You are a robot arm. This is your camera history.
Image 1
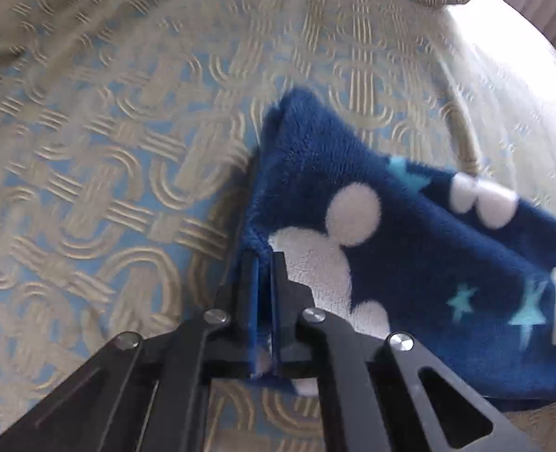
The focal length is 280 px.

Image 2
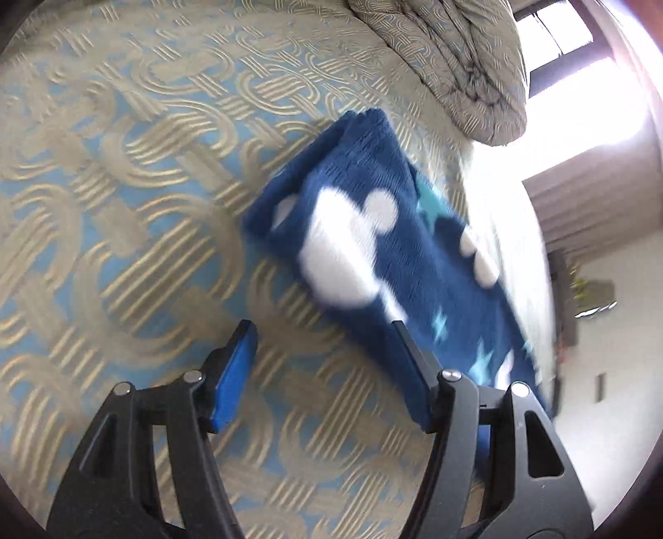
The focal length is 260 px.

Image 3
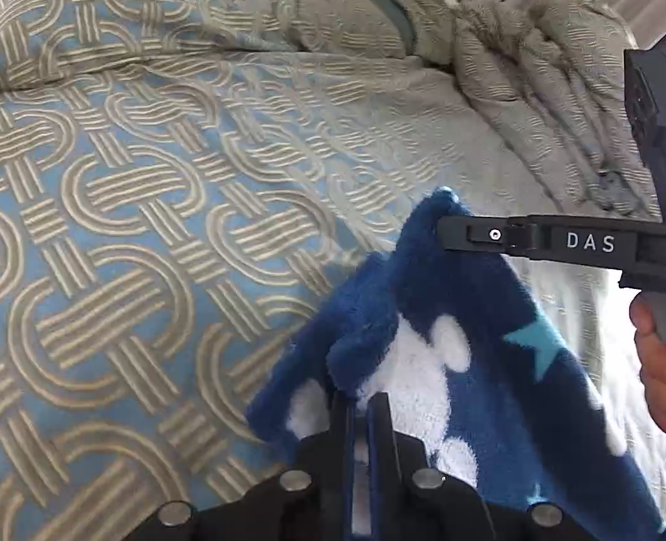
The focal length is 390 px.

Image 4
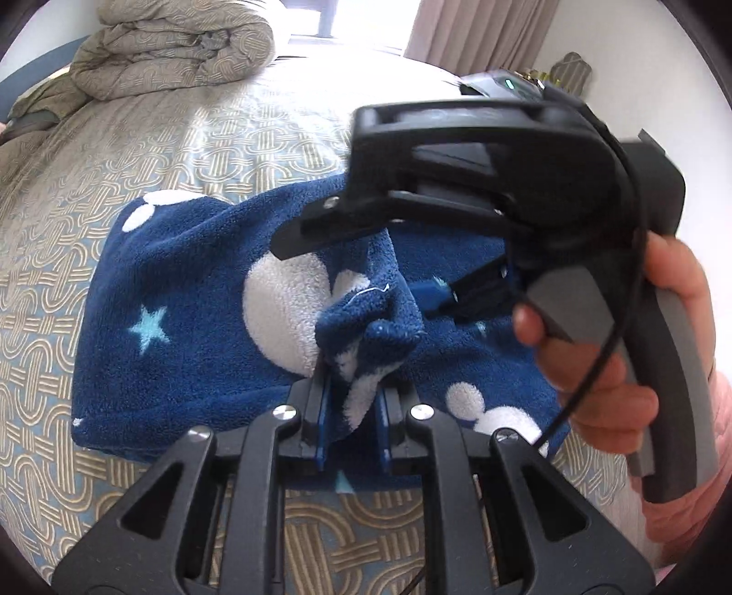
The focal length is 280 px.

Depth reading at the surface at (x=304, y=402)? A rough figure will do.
94 mm
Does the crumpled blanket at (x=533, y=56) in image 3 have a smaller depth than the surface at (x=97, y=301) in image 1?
nope
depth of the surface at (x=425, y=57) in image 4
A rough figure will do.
1610 mm
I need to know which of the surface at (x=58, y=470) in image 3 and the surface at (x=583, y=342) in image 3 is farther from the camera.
the surface at (x=583, y=342) in image 3
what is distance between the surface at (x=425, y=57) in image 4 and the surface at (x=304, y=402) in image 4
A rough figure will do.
2495 mm
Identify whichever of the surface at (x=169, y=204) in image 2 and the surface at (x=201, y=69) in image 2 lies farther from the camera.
the surface at (x=201, y=69) in image 2
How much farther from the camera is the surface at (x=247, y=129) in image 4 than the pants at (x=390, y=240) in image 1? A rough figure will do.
218 mm
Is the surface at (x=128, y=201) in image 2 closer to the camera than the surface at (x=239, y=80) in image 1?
yep
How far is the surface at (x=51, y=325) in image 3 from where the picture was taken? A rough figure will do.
138 mm
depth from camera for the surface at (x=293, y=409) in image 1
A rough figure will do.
145 mm
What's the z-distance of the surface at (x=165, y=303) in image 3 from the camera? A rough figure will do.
176 mm
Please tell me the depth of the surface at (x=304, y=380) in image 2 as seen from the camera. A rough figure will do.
130 mm
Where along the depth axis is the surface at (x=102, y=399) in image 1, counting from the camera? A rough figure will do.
45 mm
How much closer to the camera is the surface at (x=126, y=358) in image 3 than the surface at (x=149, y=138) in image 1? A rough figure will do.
37 mm
